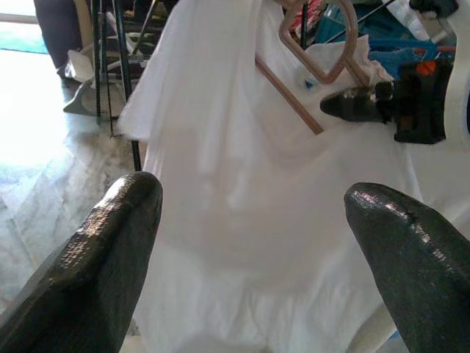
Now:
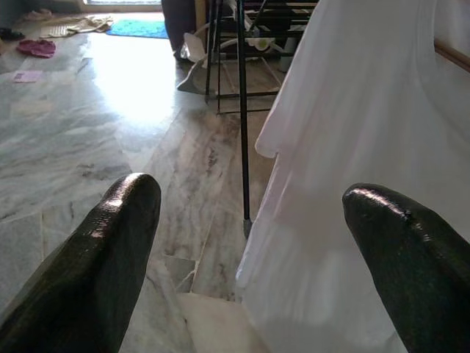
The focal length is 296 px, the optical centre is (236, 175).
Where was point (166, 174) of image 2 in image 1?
[53, 206]
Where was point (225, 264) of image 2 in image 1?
hidden
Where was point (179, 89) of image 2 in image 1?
[66, 110]
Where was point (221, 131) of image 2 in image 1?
[117, 154]
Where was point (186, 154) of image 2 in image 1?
[77, 182]
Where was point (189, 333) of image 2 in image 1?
out of view
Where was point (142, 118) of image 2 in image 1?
[19, 143]
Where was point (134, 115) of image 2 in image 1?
[7, 141]
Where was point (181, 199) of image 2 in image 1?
[72, 232]
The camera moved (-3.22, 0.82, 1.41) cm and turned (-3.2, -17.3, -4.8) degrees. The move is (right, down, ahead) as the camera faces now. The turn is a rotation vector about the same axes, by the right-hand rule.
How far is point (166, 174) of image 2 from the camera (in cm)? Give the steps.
Same point in image 1: (53, 206)
Lens distortion: small
Without the rotation = (53, 206) rotated by (3.2, 17.3, 4.8) degrees = (159, 176)
Shift in x = 159 - 166 = -7 px, too small to triangulate
Depth: about 107.1 cm
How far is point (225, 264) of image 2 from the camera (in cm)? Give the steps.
Same point in image 1: hidden, so can't triangulate
Depth: about 84.6 cm
